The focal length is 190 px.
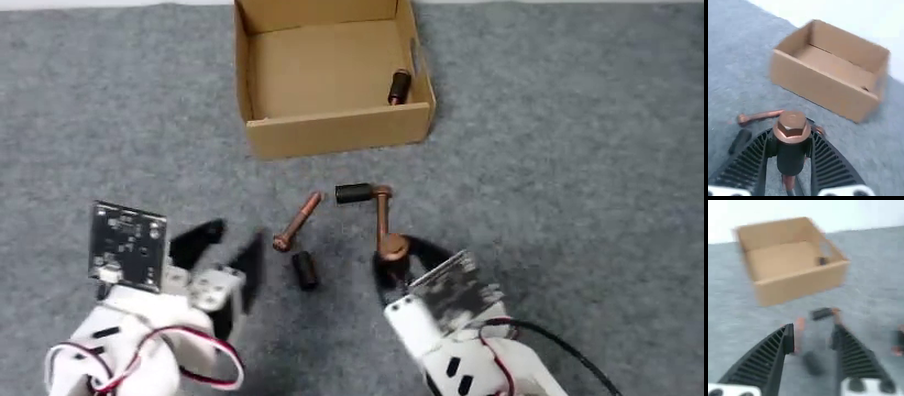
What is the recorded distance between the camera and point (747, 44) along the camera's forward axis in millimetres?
407

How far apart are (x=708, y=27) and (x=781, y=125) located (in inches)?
15.68

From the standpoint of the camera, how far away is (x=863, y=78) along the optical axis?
1.424ft

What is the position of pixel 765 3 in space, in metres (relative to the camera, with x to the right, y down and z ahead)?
(-0.117, -0.274, 0.546)

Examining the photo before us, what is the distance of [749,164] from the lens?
91mm

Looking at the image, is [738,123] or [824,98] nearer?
[738,123]

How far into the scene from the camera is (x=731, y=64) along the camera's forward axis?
0.351 m

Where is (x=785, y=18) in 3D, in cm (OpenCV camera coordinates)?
(-5.8, -22.6, 53.9)

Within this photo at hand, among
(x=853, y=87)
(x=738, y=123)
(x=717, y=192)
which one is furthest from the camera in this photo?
(x=853, y=87)

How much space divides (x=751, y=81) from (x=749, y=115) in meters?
0.085

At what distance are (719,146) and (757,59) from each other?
7.72 inches

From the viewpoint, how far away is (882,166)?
28.8cm

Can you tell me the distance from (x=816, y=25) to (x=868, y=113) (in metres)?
0.244

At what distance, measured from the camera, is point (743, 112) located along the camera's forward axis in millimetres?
287

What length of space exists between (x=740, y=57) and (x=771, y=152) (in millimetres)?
297

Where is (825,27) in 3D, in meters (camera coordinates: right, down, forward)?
(0.044, -0.162, 0.436)

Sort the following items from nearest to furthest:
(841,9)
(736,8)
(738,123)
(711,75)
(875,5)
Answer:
(738,123) → (711,75) → (875,5) → (841,9) → (736,8)

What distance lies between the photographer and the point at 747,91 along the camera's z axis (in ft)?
1.042

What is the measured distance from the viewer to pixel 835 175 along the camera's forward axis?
88 millimetres

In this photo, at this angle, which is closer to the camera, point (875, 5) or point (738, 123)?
point (738, 123)

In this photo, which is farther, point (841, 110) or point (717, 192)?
point (841, 110)

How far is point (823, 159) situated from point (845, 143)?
0.699 feet

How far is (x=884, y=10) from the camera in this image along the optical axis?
1.364 feet
